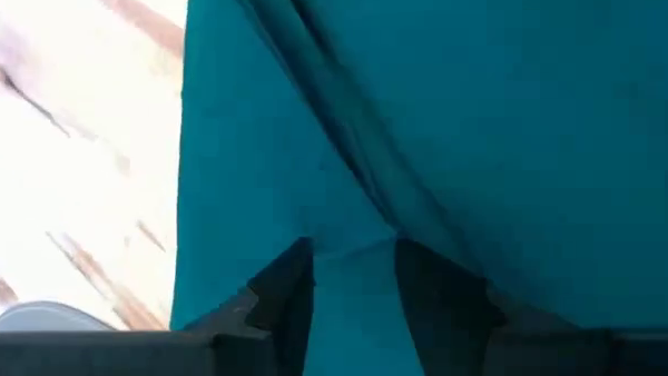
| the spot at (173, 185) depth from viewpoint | 152 millimetres |
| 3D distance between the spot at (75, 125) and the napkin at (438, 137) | 179 millimetres |
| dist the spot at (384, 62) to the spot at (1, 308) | 323 millimetres |
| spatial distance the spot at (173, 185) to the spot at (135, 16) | 72 millimetres |
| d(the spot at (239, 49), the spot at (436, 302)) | 98 millimetres |
